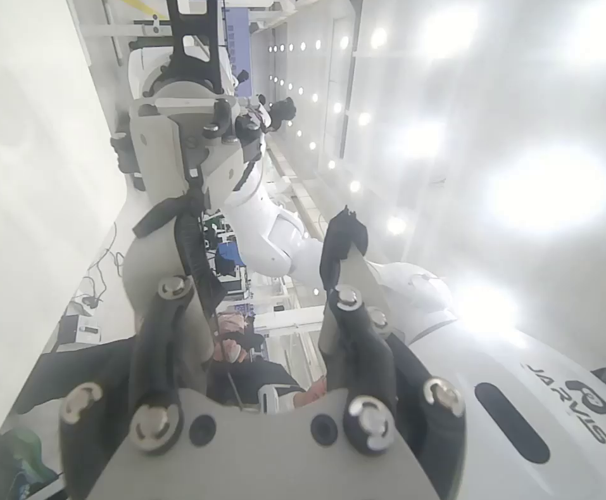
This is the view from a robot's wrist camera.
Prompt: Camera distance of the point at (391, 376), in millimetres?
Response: Close to 76 millimetres.

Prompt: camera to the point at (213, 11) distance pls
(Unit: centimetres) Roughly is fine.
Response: Depth: 18 centimetres.

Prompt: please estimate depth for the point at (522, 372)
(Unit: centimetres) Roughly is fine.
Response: Estimated at 33 centimetres.

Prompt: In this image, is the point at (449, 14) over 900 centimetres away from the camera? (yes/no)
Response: no

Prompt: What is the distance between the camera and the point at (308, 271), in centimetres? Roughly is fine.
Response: The point at (308, 271) sits about 50 centimetres away.

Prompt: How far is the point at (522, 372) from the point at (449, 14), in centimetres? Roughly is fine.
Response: Approximately 512 centimetres.

